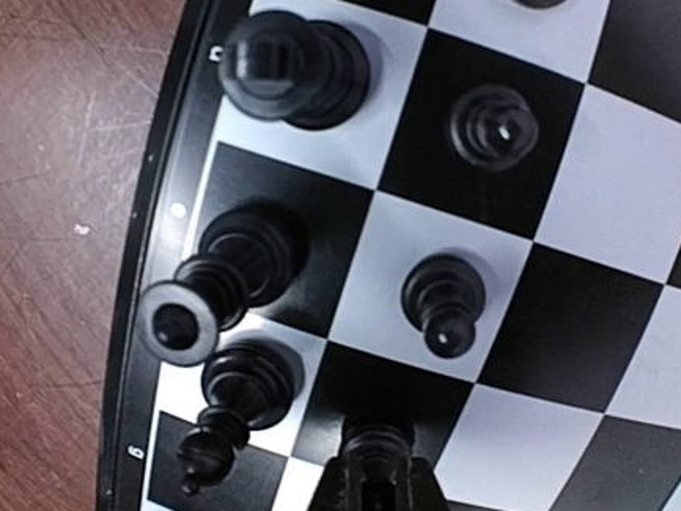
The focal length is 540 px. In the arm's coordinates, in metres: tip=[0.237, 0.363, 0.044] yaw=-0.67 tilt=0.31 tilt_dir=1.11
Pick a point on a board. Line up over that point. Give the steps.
Board: pixel (648, 415)
Where the gripper would land: (376, 484)
Offset right in the image ≈ 0.061 m
Offset up in the image ≈ 0.004 m
Image right, in the arm's axes = (cos(yaw), sin(yaw)) = (cos(-0.67), sin(-0.67)) = (0.784, -0.621)
Image up, in the arm's axes = (-sin(yaw), cos(yaw)) = (0.621, 0.784)
Move = offset right × image right + offset up × image up = 0.061 × (0.784, -0.621) + 0.004 × (0.621, 0.784) = (0.050, -0.035) m
Target = tip + move = (0.237, 0.363) + (0.050, -0.035) = (0.287, 0.328) m
Length of the move = √(0.050² + (-0.035)²) = 0.061 m
Lined up already (within 0.02 m)? 0.061 ≥ 0.02, so no
